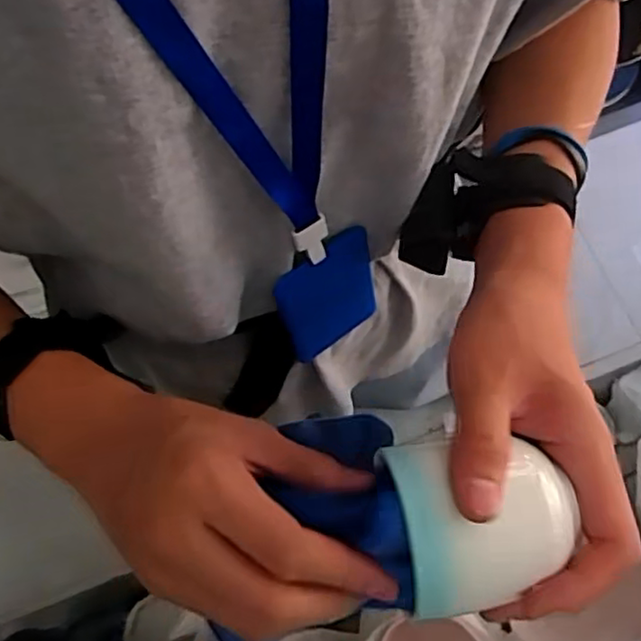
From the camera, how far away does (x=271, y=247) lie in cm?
36.1

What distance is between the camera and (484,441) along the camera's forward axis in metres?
0.259

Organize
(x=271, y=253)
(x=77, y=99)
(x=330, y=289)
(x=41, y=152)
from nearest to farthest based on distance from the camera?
(x=77, y=99) < (x=41, y=152) < (x=271, y=253) < (x=330, y=289)

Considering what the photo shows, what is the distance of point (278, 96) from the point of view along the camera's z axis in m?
0.273

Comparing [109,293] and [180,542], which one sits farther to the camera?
[109,293]

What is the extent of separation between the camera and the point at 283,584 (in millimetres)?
251

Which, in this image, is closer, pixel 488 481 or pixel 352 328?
pixel 488 481

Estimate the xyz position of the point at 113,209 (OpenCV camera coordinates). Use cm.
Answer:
(-9.5, -5.2, 29.4)

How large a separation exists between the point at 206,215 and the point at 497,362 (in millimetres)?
153

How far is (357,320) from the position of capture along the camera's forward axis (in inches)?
18.54

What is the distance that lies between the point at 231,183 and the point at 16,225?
12.9 centimetres

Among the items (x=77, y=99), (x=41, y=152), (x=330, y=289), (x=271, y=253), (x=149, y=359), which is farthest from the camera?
(x=149, y=359)

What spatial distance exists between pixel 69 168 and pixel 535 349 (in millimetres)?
220

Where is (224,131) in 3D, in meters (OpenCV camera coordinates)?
(-0.041, -0.082, 0.272)

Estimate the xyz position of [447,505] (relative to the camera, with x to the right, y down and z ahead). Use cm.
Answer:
(5.2, 7.5, 26.5)

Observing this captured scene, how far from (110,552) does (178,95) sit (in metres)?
1.451

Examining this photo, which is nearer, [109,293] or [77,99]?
[77,99]

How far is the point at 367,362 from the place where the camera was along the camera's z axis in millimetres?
570

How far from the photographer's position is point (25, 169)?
282mm

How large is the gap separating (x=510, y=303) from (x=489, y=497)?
9.6 cm

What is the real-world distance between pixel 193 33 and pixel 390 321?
0.320m

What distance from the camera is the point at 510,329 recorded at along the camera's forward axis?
0.293m

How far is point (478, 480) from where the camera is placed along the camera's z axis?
25.0 centimetres
